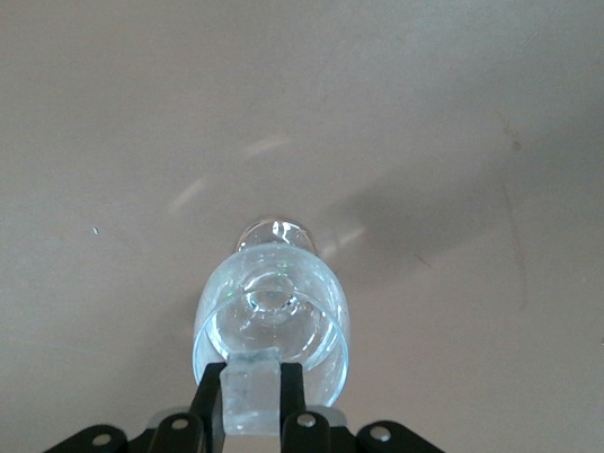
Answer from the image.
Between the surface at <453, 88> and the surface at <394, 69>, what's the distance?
Approximately 50 mm
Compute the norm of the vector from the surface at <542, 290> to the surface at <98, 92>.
Approximately 409 mm
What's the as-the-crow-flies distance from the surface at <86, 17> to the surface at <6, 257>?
Approximately 212 mm
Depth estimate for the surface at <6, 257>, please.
Approximately 361 mm
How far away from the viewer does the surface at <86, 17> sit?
Approximately 337 mm
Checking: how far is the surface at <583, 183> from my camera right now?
Approximately 372 mm
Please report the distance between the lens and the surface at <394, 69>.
Approximately 353 mm
